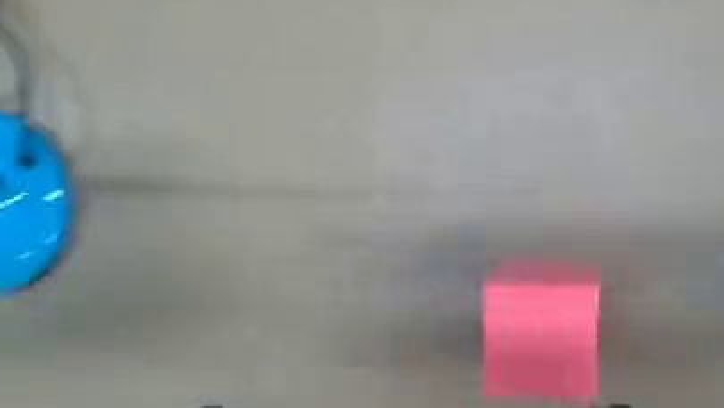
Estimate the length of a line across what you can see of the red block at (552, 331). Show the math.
Physical size ≈ 5.8 cm
Endpoints: (484, 329), (596, 333)
Apparent size = √((596 − 484)² + (333 − 329)²) = 112 px
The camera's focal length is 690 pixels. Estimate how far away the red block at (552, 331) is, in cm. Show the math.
Distance from the camera = focal length × physical size ÷ apparent size = 690 × 5.8 ÷ 112 = 35.7 cm
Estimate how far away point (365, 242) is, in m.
0.490
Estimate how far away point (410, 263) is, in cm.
48.7
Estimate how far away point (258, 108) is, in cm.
49.5
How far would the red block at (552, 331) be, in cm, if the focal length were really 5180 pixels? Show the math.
Distance from the camera = focal length × physical size ÷ apparent size = 5180 × 5.8 ÷ 112 = 268.2 cm
